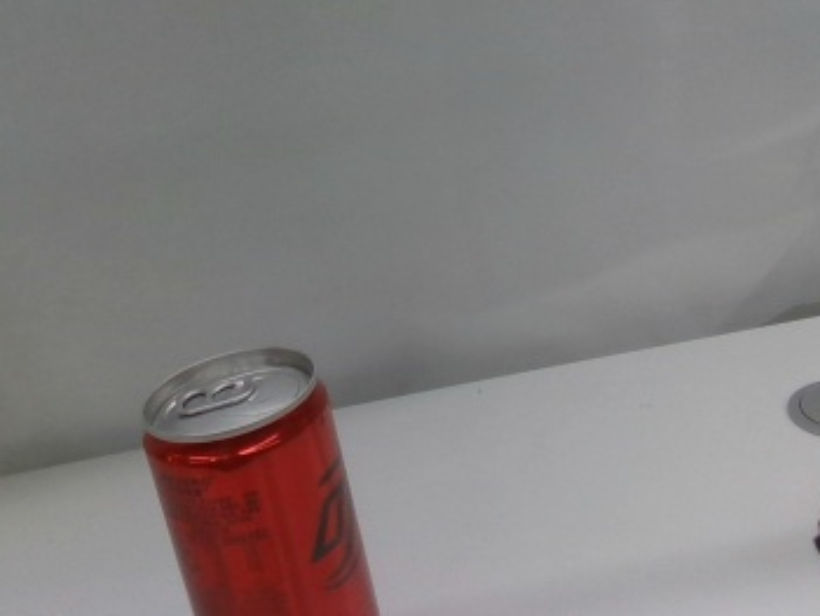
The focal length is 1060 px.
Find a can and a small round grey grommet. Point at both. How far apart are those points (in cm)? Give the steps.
Can: at (240, 420), depth ~ 30.0 cm
Small round grey grommet: at (816, 397), depth ~ 52.9 cm
Gap across the image ~ 26.7 cm
Depth gap = 52.9 - 30.0 = 22.9 cm
Straight-line distance = sqrt(gap across the image**2 + depth gap**2) = sqrt(26.7**2 + 22.9**2) = 35.2 cm
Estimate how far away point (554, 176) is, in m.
0.61
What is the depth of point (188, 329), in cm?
62.3
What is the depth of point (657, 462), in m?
0.50
